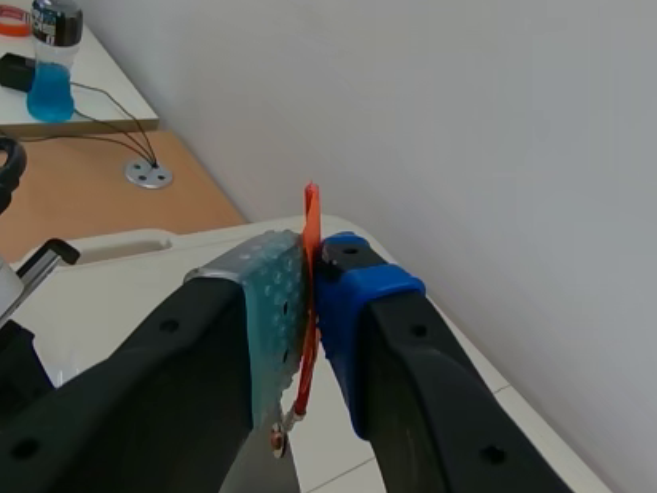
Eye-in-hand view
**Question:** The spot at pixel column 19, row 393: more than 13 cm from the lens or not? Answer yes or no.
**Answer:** Yes.

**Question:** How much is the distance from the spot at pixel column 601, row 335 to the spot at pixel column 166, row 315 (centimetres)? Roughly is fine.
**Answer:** 58 cm.

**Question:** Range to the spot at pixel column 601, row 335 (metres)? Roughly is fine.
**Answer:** 0.59 m.

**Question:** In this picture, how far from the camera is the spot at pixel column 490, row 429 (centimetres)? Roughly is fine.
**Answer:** 7 cm.

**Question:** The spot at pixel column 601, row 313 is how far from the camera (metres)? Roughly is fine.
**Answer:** 0.59 m.

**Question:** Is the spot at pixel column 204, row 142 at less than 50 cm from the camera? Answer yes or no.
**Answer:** No.

